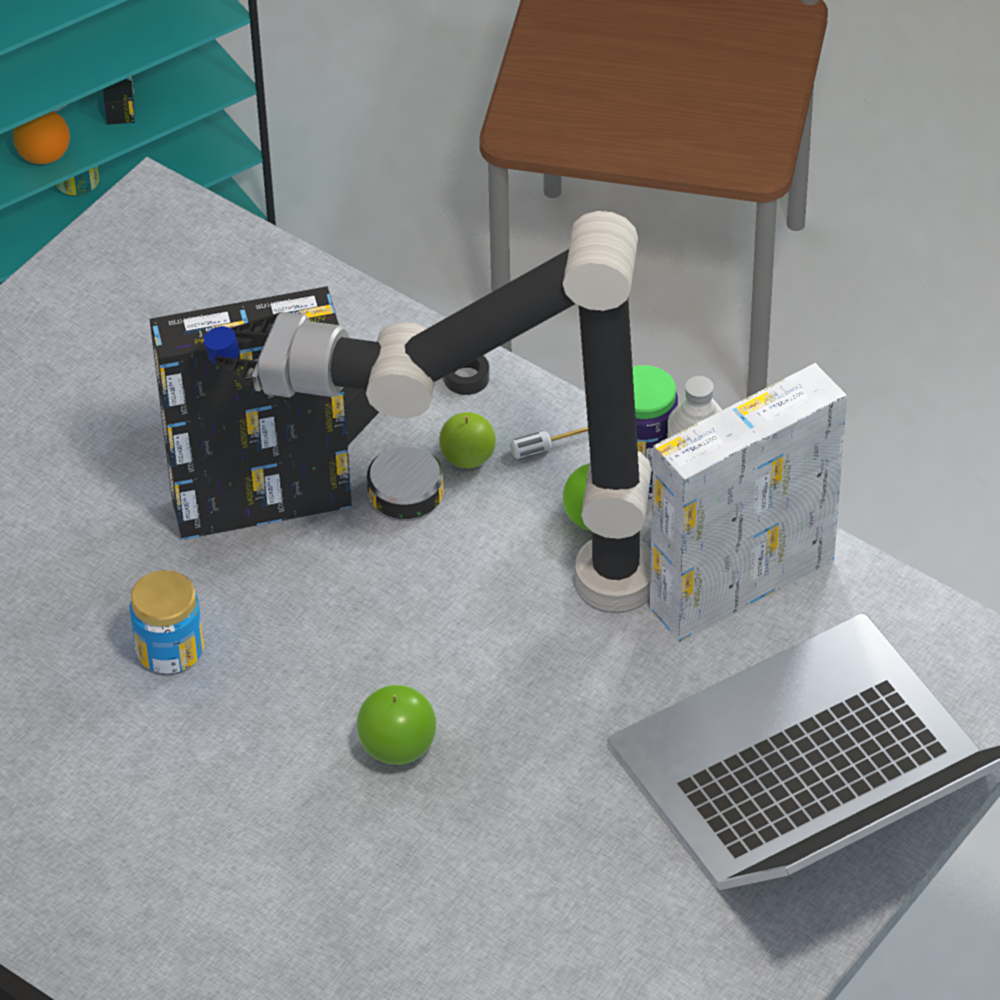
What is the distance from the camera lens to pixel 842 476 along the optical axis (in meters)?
5.463

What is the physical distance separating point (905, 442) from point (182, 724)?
5.877 ft

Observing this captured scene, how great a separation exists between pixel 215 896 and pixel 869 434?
1.918 meters

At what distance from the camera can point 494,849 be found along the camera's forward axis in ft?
12.771

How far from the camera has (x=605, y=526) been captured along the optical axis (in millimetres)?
3996

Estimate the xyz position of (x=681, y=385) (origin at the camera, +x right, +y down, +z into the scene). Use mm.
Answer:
(268, -169, 5584)

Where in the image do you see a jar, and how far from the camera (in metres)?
(166, 622), 3.982 metres

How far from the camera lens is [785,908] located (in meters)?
3.839

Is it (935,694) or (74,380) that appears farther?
(74,380)

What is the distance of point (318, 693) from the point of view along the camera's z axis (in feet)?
13.218

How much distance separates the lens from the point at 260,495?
4.146m

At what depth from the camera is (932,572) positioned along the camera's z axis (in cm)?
534.4

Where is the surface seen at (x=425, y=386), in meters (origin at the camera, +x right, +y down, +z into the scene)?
(-0.075, -0.114, 3.814)

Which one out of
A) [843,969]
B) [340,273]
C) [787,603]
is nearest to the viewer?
[843,969]

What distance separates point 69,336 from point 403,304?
1.273ft

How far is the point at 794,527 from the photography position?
13.270 feet

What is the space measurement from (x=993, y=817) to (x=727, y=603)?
112.5 cm

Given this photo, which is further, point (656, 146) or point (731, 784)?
point (656, 146)
